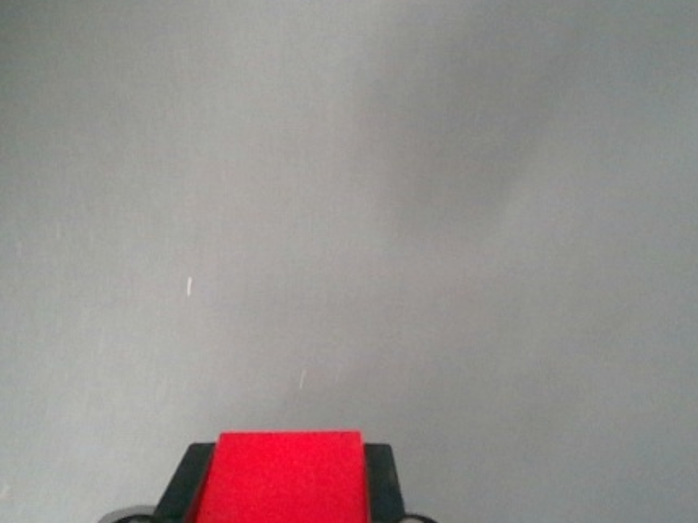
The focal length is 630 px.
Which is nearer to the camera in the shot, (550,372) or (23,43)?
(23,43)

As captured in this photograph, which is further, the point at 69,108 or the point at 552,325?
the point at 552,325

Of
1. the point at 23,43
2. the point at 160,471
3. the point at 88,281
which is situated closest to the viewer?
the point at 23,43

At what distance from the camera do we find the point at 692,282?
295mm

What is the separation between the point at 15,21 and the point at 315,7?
12.3cm

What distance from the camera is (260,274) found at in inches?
11.10

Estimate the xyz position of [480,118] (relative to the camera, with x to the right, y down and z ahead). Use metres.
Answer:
(0.056, -0.061, 0.273)

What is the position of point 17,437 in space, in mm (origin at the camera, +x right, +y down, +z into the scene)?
(-159, 84, 292)

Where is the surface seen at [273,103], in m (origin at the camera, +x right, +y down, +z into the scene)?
(-0.032, -0.067, 0.266)

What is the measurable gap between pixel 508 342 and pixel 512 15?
14.4 centimetres

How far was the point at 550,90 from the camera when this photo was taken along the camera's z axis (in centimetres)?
27.2

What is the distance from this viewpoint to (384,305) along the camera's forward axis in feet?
0.95

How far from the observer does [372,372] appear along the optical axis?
0.970 feet

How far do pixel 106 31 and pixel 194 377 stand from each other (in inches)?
6.12

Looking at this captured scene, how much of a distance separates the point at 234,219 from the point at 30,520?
18.5 centimetres

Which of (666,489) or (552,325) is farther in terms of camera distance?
(666,489)

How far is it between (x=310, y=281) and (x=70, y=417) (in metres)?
0.13

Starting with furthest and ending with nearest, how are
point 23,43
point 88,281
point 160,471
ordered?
1. point 160,471
2. point 88,281
3. point 23,43

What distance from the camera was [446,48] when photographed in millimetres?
265

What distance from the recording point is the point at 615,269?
11.49 inches

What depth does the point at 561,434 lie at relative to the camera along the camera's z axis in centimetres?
30.8

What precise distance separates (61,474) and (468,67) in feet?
0.88

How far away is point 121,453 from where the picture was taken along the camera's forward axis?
0.30m
